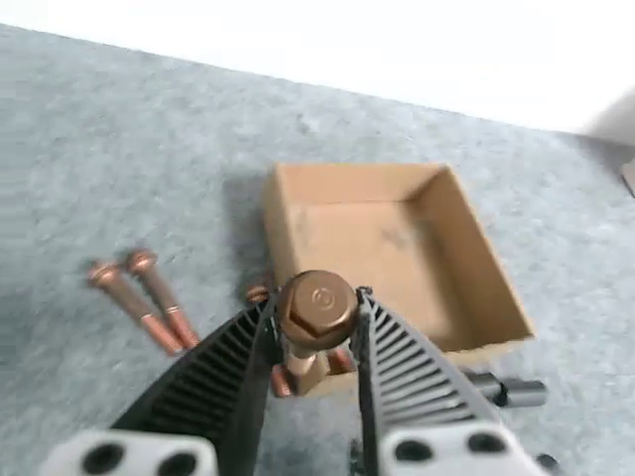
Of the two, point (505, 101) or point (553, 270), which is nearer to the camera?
point (553, 270)

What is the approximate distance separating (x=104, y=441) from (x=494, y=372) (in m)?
0.32

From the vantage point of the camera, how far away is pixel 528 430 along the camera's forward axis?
1.040 feet

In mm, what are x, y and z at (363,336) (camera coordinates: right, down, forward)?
(11, 24, 110)

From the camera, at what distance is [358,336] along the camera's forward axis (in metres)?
0.11

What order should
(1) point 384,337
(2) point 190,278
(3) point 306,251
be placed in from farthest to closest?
1. (3) point 306,251
2. (2) point 190,278
3. (1) point 384,337

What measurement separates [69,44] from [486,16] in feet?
1.28

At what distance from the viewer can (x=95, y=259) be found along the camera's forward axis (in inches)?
11.81

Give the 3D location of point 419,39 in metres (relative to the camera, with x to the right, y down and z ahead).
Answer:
(0.100, -0.198, 0.446)

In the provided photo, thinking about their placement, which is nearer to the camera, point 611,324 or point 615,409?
point 615,409

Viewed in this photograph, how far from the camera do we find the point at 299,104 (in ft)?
1.48

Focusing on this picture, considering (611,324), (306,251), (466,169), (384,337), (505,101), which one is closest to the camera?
(384,337)

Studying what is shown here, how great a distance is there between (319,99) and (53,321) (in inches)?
12.58

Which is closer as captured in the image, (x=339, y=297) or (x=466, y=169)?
(x=339, y=297)

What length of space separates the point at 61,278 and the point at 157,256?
5.9 centimetres

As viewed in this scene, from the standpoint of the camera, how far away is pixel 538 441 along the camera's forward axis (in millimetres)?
314

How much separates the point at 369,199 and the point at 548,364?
7.66 inches

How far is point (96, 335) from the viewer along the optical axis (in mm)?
272

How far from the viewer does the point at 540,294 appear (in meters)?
0.40

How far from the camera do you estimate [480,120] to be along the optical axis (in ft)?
1.74

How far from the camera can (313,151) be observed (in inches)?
16.52

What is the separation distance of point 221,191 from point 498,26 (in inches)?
12.53

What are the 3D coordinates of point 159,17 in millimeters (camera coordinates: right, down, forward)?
(-143, -198, 403)
